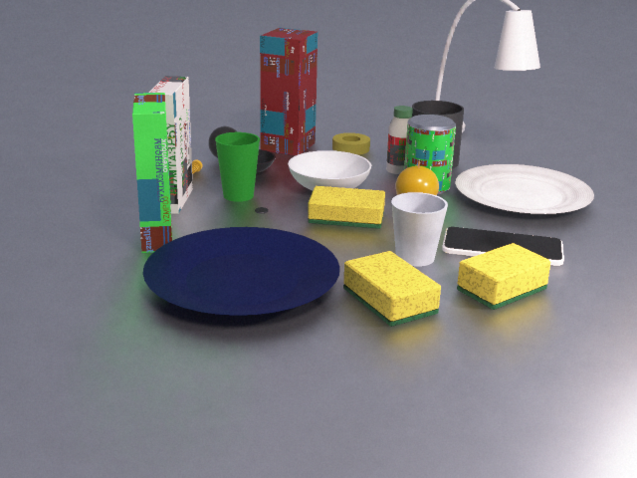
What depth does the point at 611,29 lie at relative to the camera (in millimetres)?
2613

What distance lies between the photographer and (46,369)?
881 millimetres

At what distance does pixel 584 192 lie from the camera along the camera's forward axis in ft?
4.38

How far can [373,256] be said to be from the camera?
1055mm

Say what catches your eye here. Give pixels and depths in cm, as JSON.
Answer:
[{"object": "box", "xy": [288, 90], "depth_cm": 145.3}, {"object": "cup", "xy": [238, 164], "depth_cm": 127.0}]

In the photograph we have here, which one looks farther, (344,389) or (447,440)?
(344,389)

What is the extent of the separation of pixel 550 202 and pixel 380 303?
1.497ft

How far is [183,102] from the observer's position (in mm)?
1245

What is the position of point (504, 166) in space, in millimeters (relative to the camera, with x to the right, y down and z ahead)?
(307, -119, 1430)

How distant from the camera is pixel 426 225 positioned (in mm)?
1085

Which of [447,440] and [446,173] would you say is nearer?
[447,440]

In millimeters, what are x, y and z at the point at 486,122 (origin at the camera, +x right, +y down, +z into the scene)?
(330, -228, 1701)

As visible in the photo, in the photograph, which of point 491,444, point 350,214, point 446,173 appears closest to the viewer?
point 491,444

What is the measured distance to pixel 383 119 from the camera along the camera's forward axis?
5.606 ft

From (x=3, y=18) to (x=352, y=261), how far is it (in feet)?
6.25

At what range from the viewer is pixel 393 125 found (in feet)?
4.59

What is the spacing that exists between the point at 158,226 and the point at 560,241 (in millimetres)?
541

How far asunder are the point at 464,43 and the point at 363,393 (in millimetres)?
1709
